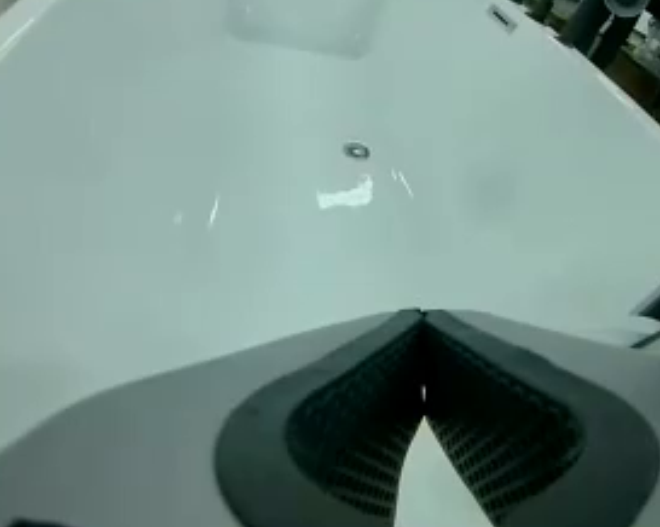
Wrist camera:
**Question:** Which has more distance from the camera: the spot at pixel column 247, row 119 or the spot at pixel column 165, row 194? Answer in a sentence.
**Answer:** Checking the spot at pixel column 165, row 194 against the spot at pixel column 247, row 119, the farther from the camera turns out to be the spot at pixel column 247, row 119.

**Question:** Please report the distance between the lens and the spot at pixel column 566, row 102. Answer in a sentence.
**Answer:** The spot at pixel column 566, row 102 has a depth from the camera of 45.5 centimeters.

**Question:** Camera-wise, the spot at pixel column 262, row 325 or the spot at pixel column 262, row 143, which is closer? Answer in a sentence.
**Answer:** Checking the spot at pixel column 262, row 325 against the spot at pixel column 262, row 143, the one with less depth is the spot at pixel column 262, row 325.

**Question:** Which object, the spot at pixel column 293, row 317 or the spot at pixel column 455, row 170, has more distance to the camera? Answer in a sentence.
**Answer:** Of the spot at pixel column 293, row 317 and the spot at pixel column 455, row 170, the one with the larger depth is the spot at pixel column 455, row 170.

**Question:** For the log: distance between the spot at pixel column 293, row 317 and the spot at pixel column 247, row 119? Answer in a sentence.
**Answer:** The real-world distance between the spot at pixel column 293, row 317 and the spot at pixel column 247, row 119 is approximately 47.2 centimeters.

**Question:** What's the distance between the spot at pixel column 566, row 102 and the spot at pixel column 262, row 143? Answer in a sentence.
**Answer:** The vector from the spot at pixel column 566, row 102 to the spot at pixel column 262, row 143 has a length of 61.5 centimeters.

